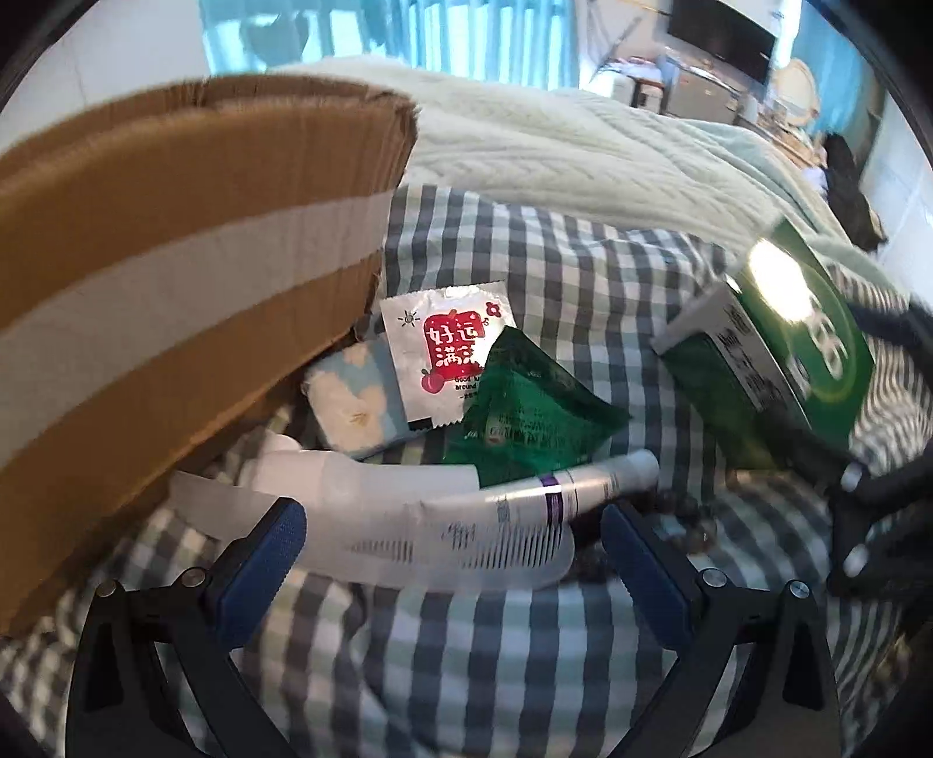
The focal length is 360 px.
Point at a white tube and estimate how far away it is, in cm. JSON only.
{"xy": [467, 525], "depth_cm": 12.2}
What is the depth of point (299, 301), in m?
0.121
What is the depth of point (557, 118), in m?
0.333
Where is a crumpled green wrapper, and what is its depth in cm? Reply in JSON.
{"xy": [530, 414], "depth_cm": 14.6}
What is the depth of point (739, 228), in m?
0.190
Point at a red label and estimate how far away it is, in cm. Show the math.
Location: (446, 356)
Endpoints: (450, 311), (463, 379)
Span in the image = √((463 - 450)² + (379 - 311)²) = 69 px
Physical span ≈ 3.2 cm
Depth = focal length · physical span / span in the image = 360 · 3.2 / 69 = 16.7 cm
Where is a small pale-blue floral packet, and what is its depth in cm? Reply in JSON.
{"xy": [356, 409], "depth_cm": 15.9}
